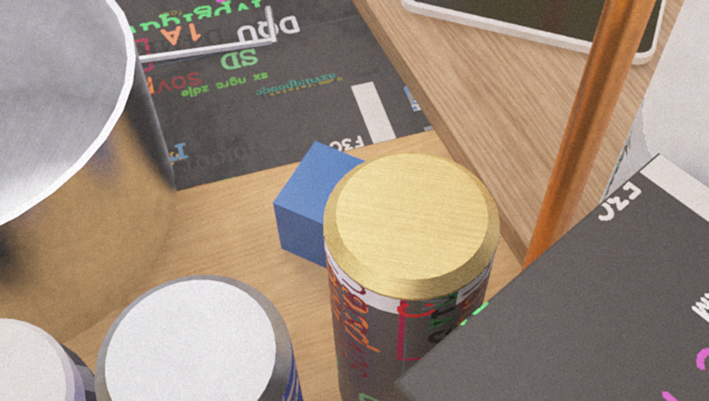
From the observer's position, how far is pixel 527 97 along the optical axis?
41.1cm

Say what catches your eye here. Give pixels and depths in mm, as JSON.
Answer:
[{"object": "hex key", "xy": [220, 48], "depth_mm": 456}]

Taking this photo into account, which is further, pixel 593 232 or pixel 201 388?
pixel 201 388

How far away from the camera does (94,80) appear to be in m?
0.419

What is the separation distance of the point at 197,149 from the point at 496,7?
0.185 meters

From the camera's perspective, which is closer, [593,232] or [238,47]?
[593,232]

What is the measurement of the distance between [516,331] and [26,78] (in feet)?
1.156

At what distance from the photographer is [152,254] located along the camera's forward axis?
1.216 ft

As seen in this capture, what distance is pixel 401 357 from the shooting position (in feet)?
0.826

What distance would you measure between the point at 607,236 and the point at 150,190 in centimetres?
22.9

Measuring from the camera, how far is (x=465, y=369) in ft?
0.528

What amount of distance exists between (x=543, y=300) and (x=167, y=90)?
321mm

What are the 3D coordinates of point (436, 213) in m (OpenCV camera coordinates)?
(0.024, 0.004, 0.230)

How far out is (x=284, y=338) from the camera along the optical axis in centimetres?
21.0

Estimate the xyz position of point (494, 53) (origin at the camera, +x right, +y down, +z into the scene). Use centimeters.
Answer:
(7.8, -8.2, 43.0)

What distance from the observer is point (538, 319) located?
0.549 ft

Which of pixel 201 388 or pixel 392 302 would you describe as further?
pixel 392 302

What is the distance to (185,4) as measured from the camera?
48.4 centimetres
